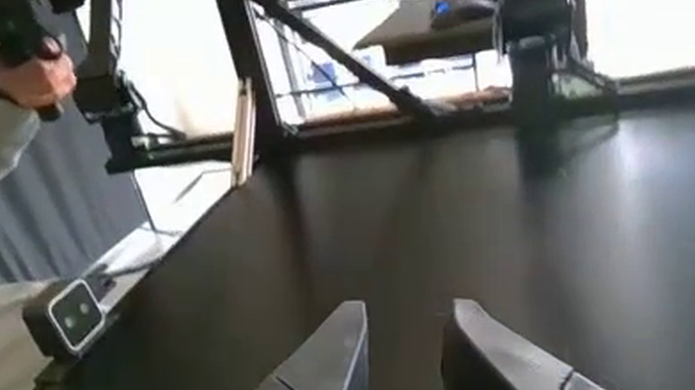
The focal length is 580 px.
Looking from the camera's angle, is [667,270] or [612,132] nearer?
[667,270]

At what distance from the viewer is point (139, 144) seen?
83.5cm

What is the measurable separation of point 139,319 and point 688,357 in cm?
38.0

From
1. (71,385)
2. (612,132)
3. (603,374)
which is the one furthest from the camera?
(612,132)

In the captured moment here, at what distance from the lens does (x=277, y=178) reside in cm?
67.3

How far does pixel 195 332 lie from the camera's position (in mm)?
419

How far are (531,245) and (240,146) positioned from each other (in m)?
0.391

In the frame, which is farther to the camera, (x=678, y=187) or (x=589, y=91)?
(x=589, y=91)

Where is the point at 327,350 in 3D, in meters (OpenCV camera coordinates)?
(-0.003, 0.022, 0.081)

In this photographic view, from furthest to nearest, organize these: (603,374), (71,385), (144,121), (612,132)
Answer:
1. (144,121)
2. (612,132)
3. (71,385)
4. (603,374)

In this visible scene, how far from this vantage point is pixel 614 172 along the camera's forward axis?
0.505m

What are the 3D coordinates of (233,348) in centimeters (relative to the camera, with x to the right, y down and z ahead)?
(-7.9, 10.6, 39.1)

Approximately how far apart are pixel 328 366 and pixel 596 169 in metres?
0.502

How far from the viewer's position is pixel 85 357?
422mm

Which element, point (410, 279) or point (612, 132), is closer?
point (410, 279)

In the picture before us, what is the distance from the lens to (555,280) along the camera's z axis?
0.380m

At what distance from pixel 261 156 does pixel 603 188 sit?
1.419 ft

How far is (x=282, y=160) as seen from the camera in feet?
2.394

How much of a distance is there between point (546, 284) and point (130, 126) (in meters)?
0.649

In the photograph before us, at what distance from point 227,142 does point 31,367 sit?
44.0 cm

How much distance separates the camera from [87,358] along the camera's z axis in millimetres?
419

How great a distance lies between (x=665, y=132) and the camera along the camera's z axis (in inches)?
22.11

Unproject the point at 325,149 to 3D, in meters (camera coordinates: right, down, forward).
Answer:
(-0.028, -0.056, 0.733)
